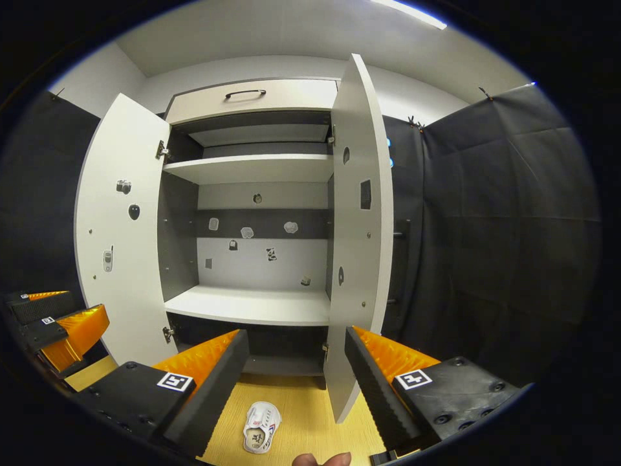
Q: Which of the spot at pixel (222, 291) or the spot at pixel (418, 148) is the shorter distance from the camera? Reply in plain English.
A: Comparing the spot at pixel (222, 291) with the spot at pixel (418, 148), the nearer to the camera is the spot at pixel (222, 291).
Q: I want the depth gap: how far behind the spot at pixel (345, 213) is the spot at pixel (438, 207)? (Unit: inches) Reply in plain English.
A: The depth gap between the spot at pixel (345, 213) and the farther spot at pixel (438, 207) is 23.9 inches.
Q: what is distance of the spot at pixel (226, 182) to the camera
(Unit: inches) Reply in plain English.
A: The spot at pixel (226, 182) sits 27.6 inches from the camera.
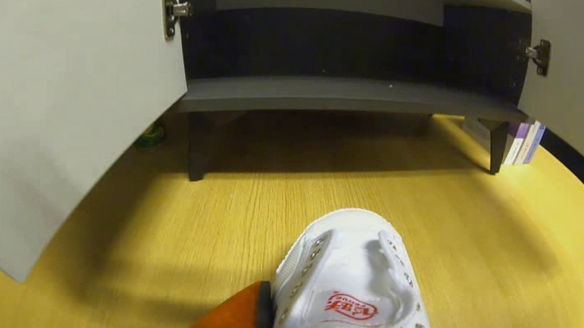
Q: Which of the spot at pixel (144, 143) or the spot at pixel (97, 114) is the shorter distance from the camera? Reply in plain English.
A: Comparing the spot at pixel (144, 143) with the spot at pixel (97, 114), the nearer to the camera is the spot at pixel (97, 114).
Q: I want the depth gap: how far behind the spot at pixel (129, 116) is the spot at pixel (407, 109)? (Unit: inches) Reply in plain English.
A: The depth gap between the spot at pixel (129, 116) and the farther spot at pixel (407, 109) is 4.1 inches.
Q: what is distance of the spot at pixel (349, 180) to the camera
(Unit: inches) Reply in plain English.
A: The spot at pixel (349, 180) sits 13.3 inches from the camera.
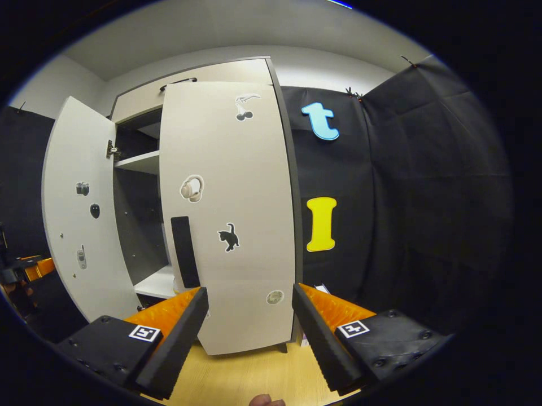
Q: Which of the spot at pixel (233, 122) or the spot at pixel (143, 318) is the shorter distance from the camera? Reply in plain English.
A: Comparing the spot at pixel (233, 122) with the spot at pixel (143, 318), the nearer to the camera is the spot at pixel (143, 318).
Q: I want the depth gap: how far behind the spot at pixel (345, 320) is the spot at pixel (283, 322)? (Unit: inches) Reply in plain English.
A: The depth gap between the spot at pixel (345, 320) and the farther spot at pixel (283, 322) is 12.0 inches.
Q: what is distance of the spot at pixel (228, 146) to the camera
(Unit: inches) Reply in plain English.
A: The spot at pixel (228, 146) sits 13.5 inches from the camera.
